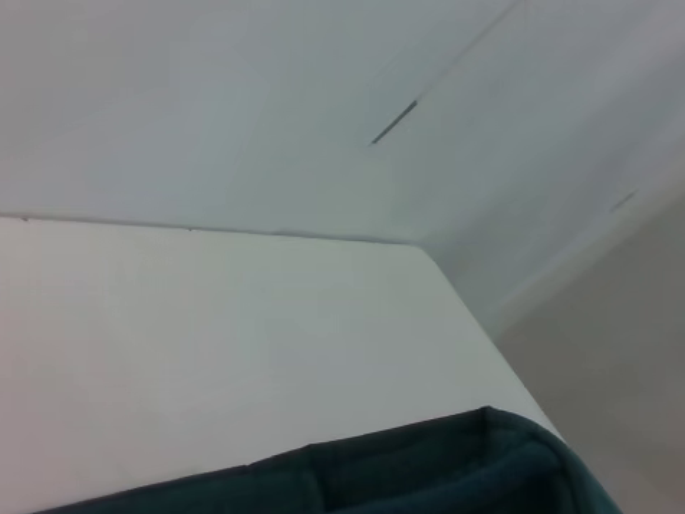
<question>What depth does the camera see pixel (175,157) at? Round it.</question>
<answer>Approximately 49cm.</answer>
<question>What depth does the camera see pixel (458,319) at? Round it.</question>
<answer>Approximately 84cm.</answer>
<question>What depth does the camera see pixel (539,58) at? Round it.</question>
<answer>Approximately 66cm.</answer>
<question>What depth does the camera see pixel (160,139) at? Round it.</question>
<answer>Approximately 47cm.</answer>
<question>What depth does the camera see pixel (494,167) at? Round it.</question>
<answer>Approximately 82cm.</answer>
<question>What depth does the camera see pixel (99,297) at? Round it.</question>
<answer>Approximately 46cm.</answer>
